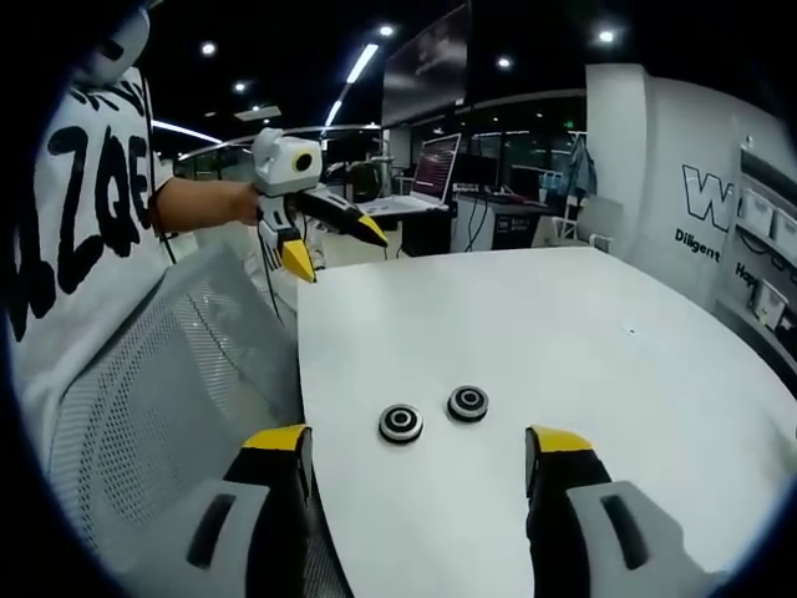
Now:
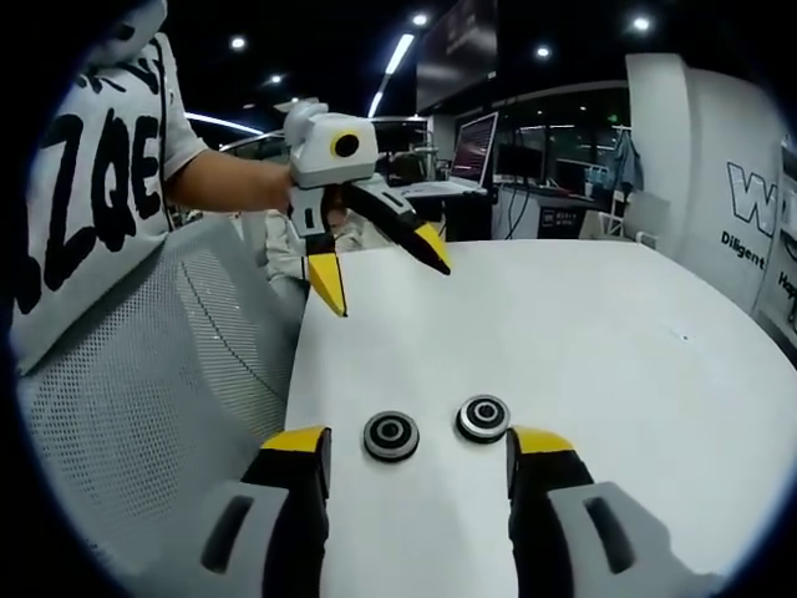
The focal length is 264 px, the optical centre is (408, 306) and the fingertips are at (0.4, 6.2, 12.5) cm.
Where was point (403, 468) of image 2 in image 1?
[411, 448]
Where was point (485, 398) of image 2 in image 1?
[468, 387]
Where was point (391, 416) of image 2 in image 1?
[400, 408]
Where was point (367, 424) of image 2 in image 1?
[382, 414]
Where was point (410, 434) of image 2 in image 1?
[416, 420]
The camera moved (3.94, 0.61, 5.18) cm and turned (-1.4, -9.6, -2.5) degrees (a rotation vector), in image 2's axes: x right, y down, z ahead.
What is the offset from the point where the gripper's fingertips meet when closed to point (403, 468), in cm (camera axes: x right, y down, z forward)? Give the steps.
Match in image 1: (411, 448)
Lens distortion: noticeable, but triangulation still works here
Corrected for the turn = (411, 448) rotated by (1.4, 9.6, 2.5) degrees = (449, 443)
Parallax in x = 449 - 403 = 46 px
Pixels from centre = 449 - 408 = 41 px
Depth = (focal length · move right - pixels from centre · move ahead) / parallax = (264 · 3.94 - 41 · 5.18) / 46 = (1040.16 - 212.38) / 46 = 827.78 / 46 = 18.0 cm
Right of the camera ≈ -0.4 cm
Down from the camera ≈ 12.8 cm
Offset = (right, down, depth) - fingertips = (-0.4, 12.8, 18.0) - (0.4, 6.2, 12.5) = (-0.8, 6.6, 5.5) cm
Would the fingertips close on that exact spot? no
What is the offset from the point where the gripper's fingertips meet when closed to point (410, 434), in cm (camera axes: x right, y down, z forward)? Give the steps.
Match in image 1: (416, 420)
Lens distortion: small
Corrected for the turn = (416, 420) rotated by (1.4, 9.6, 2.5) degrees = (456, 416)
Parallax in x = 456 - 410 = 46 px
Pixels from centre = 456 - 408 = 48 px
Depth = (focal length · move right - pixels from centre · move ahead) / parallax = (264 · 3.94 - 48 · 5.18) / 46 = (1040.16 - 248.64) / 46 = 791.52 / 46 = 17.2 cm
Right of the camera ≈ 0.1 cm
Down from the camera ≈ 9.1 cm
Offset = (right, down, depth) - fingertips = (0.1, 9.1, 17.2) - (0.4, 6.2, 12.5) = (-0.3, 2.9, 4.7) cm
Would the fingertips close on that exact spot? no
